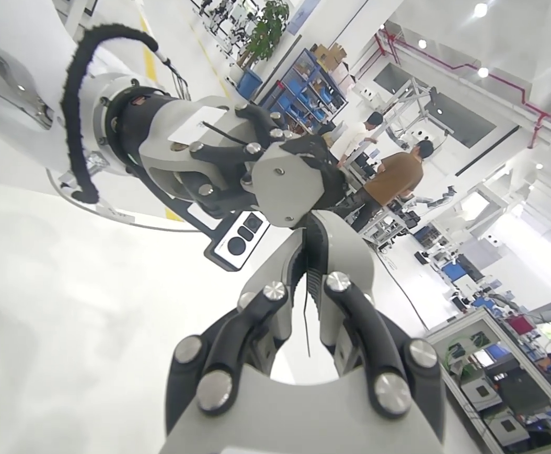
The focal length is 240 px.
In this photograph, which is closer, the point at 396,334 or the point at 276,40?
the point at 396,334

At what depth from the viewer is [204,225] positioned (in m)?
0.23

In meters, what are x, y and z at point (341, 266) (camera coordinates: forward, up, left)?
(0.096, -0.017, -0.029)

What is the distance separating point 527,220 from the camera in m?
4.79

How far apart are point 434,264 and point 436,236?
75.3 centimetres

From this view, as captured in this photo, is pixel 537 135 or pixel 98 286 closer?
pixel 98 286

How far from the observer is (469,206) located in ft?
17.56

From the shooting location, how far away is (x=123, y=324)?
37.3cm

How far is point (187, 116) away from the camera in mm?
159

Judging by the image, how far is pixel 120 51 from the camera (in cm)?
260.6

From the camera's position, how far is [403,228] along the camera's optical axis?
411.8 cm

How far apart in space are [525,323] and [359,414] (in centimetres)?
363.0

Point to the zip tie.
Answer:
(307,335)

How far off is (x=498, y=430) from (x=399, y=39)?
317.94 inches

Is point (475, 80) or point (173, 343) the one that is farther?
point (475, 80)

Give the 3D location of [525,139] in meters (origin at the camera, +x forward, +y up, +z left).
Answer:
(4.490, 1.958, -5.608)

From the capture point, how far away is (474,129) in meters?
5.01

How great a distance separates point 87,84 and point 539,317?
3.86 metres
